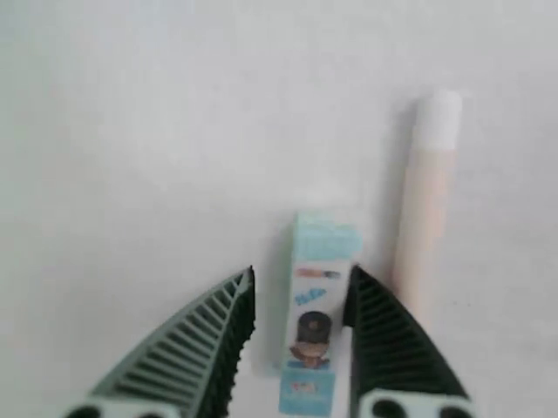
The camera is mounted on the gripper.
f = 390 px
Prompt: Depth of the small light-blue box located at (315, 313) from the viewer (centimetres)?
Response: ~11.8cm

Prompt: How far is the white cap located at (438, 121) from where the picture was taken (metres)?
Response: ~0.121m

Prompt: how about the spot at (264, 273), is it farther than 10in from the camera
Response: No

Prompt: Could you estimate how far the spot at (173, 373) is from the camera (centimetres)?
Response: ~8.6cm

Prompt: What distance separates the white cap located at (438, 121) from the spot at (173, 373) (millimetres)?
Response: ~102mm

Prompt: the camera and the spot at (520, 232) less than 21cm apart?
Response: Yes

